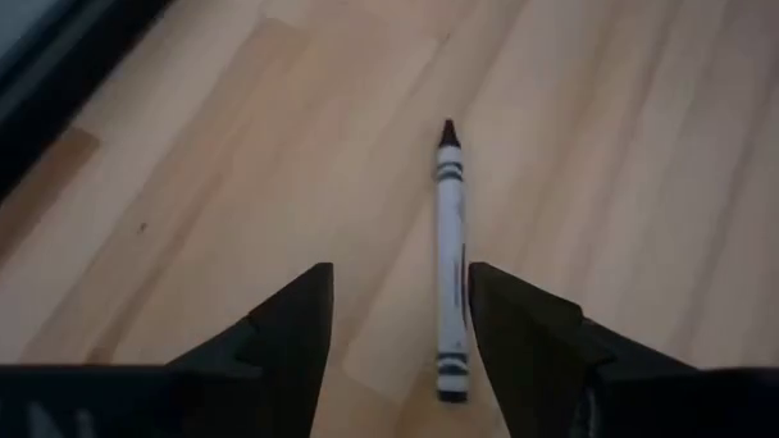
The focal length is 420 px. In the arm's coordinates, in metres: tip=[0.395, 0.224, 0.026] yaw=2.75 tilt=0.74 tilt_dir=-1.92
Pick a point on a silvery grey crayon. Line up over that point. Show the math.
Silvery grey crayon: at (452, 343)
Spot straight below the gripper: (407, 298)
Offset right in the picture: about 0.013 m
Offset up in the picture: about -0.013 m
Picture right, in the arm's axes = (cos(yaw), sin(yaw)) = (cos(2.75), sin(2.75)) = (-0.924, 0.382)
Picture up, in the arm's axes = (-sin(yaw), cos(yaw)) = (-0.382, -0.924)
Move = offset right * picture right + offset up * picture up = 0.013 * (-0.924, 0.382) + (-0.013) * (-0.382, -0.924) = (-0.007, 0.017) m
New position = tip + move = (0.395, 0.224) + (-0.007, 0.017) = (0.388, 0.241) m
Length of the move = sqrt((-0.007)^2 + 0.017^2) = 0.018 m
Lined up to begin with (within 0.02 m)? 0.018 < 0.02, so yes
